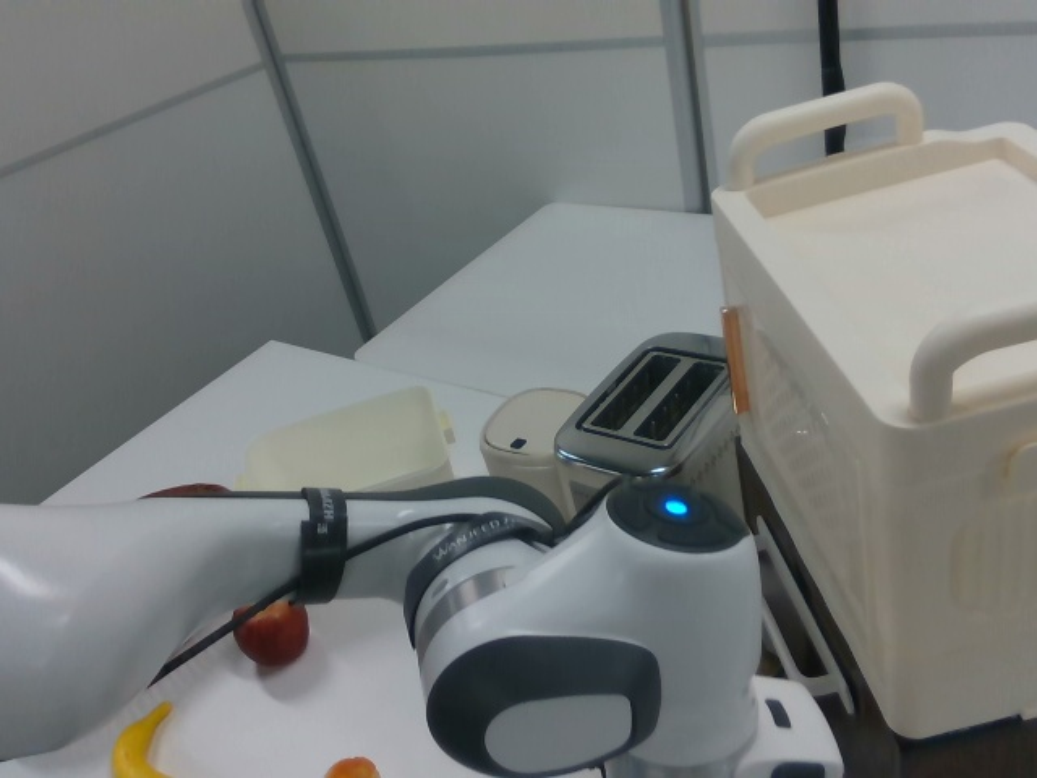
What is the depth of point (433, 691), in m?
0.465
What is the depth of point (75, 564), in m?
0.416
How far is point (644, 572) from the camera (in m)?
0.456
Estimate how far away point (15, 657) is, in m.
0.392
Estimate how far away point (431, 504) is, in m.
0.559
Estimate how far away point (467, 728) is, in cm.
45.8
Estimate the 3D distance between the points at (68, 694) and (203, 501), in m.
0.124
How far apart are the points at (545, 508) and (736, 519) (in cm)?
13.1
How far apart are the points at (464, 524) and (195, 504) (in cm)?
14.1
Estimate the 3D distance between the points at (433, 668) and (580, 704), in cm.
7.3
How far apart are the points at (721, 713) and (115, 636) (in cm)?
29.0
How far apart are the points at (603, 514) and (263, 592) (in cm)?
19.4
